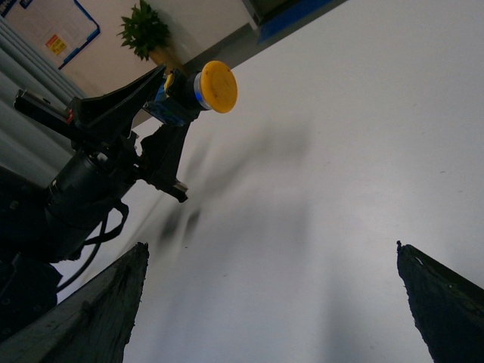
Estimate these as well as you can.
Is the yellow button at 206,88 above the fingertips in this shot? Yes.
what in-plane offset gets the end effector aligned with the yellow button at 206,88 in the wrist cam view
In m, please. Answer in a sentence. 0.034 m to the left and 0.023 m up should do it.
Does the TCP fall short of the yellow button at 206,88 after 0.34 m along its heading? No.
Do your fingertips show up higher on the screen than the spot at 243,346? Yes.
